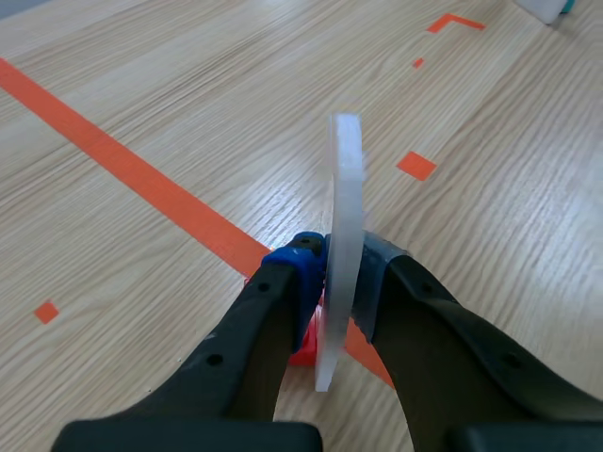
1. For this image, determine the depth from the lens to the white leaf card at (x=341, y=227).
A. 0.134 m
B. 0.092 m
B
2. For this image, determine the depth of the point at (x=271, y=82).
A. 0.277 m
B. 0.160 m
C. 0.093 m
A
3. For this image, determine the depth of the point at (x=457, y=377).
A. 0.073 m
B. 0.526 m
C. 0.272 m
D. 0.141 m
A
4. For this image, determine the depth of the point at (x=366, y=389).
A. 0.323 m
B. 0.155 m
B
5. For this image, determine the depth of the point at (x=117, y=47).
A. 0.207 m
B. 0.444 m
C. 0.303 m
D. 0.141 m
C
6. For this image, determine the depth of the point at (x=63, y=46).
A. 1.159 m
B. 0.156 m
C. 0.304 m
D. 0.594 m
C
